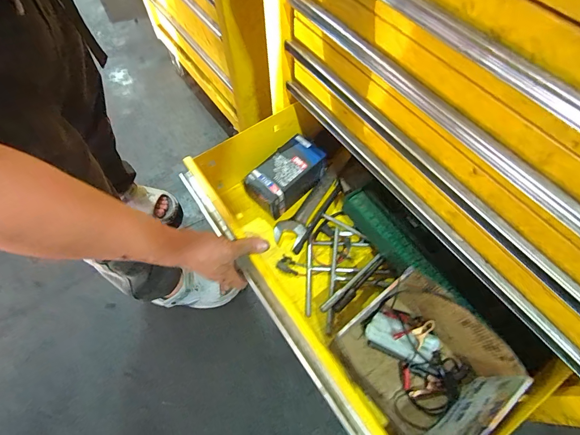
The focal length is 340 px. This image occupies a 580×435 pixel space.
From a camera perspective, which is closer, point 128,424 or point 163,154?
point 128,424

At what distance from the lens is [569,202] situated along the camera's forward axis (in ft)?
1.041

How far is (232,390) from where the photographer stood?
91.2 cm

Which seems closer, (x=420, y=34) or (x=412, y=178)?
(x=420, y=34)

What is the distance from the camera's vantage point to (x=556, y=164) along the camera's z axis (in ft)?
1.030

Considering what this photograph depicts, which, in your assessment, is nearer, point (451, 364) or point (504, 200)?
point (504, 200)

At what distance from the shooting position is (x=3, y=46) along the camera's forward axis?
0.438 meters

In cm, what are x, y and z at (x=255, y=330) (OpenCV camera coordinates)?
(-10.0, 32.3, 97.6)

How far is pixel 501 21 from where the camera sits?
28.5cm

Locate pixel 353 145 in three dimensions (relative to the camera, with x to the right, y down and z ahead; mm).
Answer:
(99, -113, 543)

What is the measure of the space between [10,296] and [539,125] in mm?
1359

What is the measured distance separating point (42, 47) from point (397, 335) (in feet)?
2.304

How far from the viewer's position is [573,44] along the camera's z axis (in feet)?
0.835

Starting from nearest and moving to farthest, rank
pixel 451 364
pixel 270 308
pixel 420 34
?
pixel 420 34 < pixel 270 308 < pixel 451 364

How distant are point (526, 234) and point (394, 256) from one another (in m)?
0.230

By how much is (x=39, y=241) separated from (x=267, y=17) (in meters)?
0.441

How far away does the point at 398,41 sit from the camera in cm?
38.1

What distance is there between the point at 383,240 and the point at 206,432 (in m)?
0.686

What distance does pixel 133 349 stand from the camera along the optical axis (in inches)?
38.25

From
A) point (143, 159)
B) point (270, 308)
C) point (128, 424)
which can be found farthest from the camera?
point (143, 159)

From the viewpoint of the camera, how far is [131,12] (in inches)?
75.64

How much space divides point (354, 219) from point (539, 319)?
1.020 feet

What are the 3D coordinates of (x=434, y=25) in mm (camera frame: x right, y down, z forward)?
(130, -174, 317)
